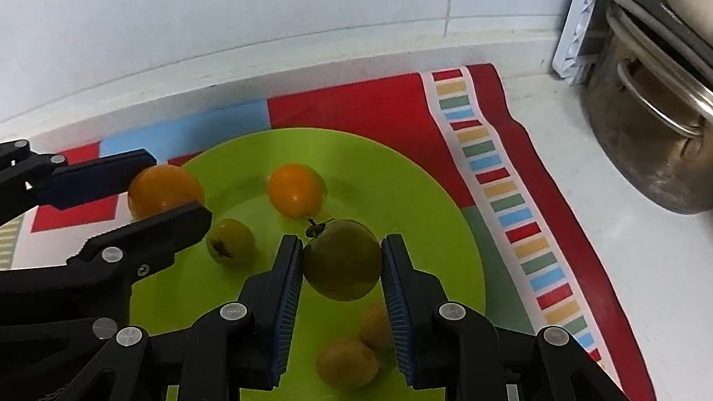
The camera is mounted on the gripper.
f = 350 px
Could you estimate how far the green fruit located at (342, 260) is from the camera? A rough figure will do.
Approx. 0.11 meters.
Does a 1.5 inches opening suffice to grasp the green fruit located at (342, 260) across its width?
Yes.
